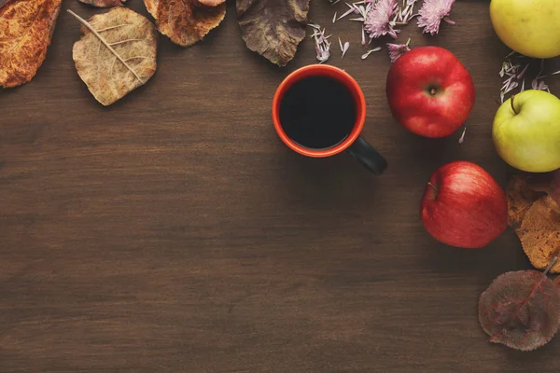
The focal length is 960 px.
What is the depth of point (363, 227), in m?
0.883
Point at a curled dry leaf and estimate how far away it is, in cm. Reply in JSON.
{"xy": [115, 53], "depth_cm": 88.0}
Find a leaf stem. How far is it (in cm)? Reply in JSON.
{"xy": [105, 43], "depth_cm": 87.9}
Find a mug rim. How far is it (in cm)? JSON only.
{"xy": [341, 79], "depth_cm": 83.5}
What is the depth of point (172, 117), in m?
0.883
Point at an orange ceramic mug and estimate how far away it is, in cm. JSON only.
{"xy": [324, 115], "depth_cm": 83.8}
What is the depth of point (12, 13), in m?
0.873
